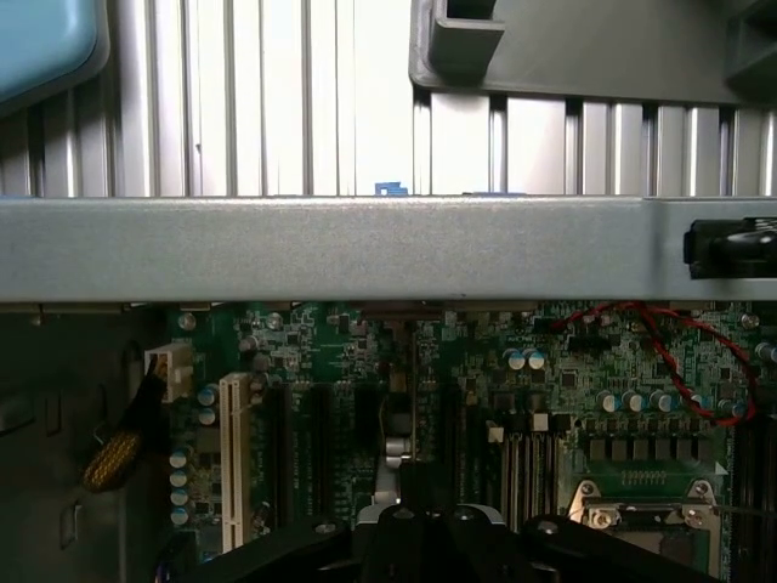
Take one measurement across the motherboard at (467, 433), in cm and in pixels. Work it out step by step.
True span ≈ 27.6 cm
Edge pixels: (170, 423), (734, 443)
Span in the image = √((734 - 170)² + (443 - 423)²) = 564 px
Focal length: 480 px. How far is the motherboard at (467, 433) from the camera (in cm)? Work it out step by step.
Depth = focal length × true span / span in the image = 480 × 27.6 / 564 = 23.5 cm
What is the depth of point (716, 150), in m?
0.245
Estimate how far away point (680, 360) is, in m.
0.230
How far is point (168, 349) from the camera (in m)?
0.211
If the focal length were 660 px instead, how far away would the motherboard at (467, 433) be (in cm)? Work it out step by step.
Depth = focal length × true span / span in the image = 660 × 27.6 / 564 = 32.3 cm
